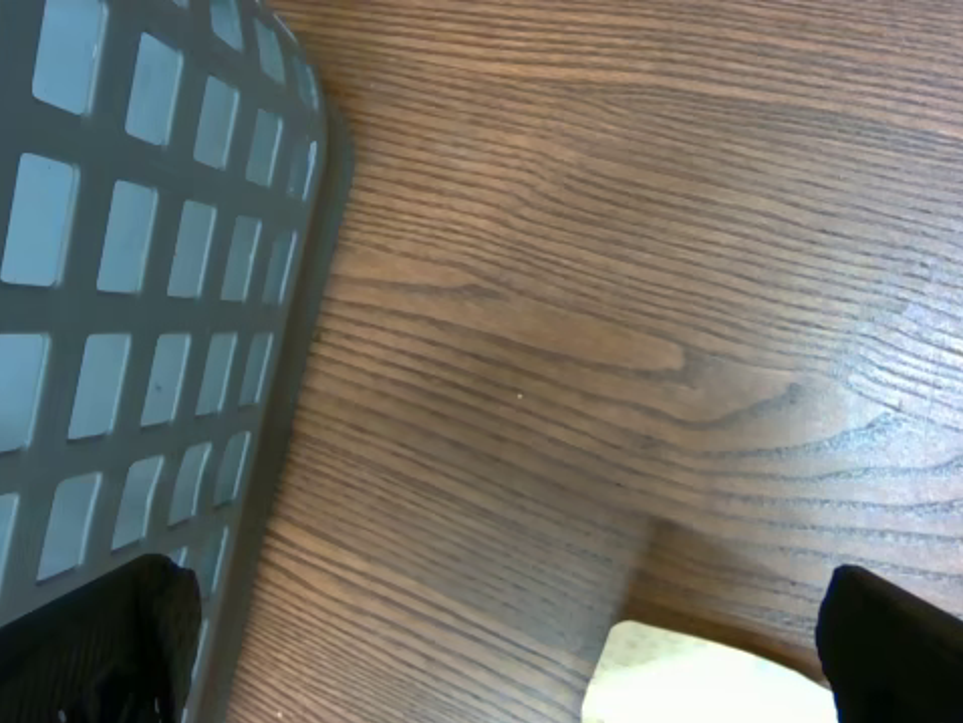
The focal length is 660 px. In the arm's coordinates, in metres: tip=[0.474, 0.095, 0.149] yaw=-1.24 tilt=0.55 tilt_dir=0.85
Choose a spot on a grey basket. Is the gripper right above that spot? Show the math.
Grey basket: pixel (103, 150)
Spot straight below the gripper: (618, 463)
Error right in the picture ≈ -0.094 m
Error up in the picture ≈ 0.080 m
Picture right, in the arm's axes = (cos(yaw), sin(yaw)) = (cos(-1.24), sin(-1.24)) = (0.325, -0.946)
Picture up, in the arm's axes = (-sin(yaw), cos(yaw)) = (0.946, 0.325)
Move = error right × picture right + error up × picture up = -0.094 × (0.325, -0.946) + 0.080 × (0.946, 0.325) = (0.045, 0.115) m
Target = tip + move = (0.474, 0.095) + (0.045, 0.115) = (0.519, 0.210) m
Length of the move = √(0.045² + 0.115²) = 0.123 m
Lined up (within 0.02 m)? 0.123 ≥ 0.02, so no
